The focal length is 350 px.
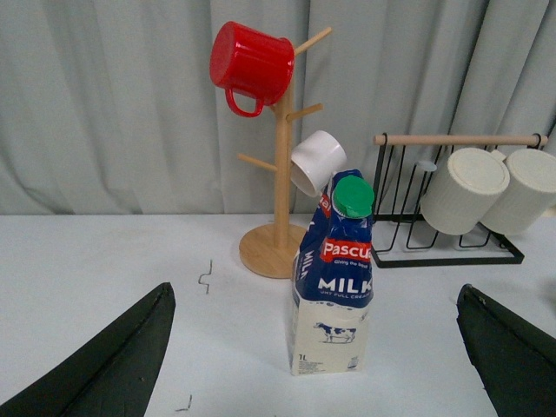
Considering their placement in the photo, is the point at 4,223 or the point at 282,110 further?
the point at 4,223

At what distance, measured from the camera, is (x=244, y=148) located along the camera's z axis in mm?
531

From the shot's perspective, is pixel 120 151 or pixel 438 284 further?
pixel 120 151

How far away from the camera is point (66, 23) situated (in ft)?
1.40

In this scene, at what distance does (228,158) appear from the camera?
0.54m

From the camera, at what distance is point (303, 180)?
47.3 centimetres

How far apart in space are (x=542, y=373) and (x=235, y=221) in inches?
21.74

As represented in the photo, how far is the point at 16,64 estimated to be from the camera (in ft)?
1.47

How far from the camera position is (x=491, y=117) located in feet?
1.74

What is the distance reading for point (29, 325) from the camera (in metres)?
0.41

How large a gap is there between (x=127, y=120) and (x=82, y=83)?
73 millimetres

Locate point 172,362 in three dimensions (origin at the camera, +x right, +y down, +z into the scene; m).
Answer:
(-0.112, 0.158, 0.366)

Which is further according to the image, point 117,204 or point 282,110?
point 117,204

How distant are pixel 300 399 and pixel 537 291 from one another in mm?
369

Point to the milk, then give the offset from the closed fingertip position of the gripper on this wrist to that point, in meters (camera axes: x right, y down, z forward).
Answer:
(334, 277), offset (0.036, 0.029, 0.173)

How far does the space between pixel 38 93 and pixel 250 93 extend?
31.5cm

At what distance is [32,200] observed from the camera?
23.10 inches

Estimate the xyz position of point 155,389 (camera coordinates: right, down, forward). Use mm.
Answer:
(-121, 173, 340)
